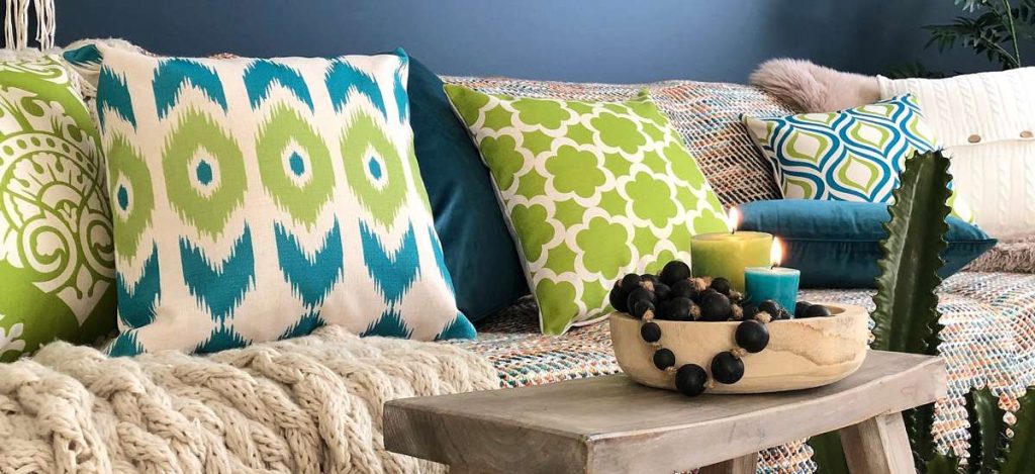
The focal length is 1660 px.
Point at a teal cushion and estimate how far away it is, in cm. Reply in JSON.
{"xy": [463, 204], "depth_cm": 256.4}
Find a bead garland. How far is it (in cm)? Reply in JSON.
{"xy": [698, 307], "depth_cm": 175.9}
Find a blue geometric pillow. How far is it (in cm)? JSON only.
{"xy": [267, 202], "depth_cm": 220.5}
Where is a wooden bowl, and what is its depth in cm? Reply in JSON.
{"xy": [761, 370], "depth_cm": 175.5}
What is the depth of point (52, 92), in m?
2.285
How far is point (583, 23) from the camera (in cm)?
380.5
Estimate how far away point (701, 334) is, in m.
1.742
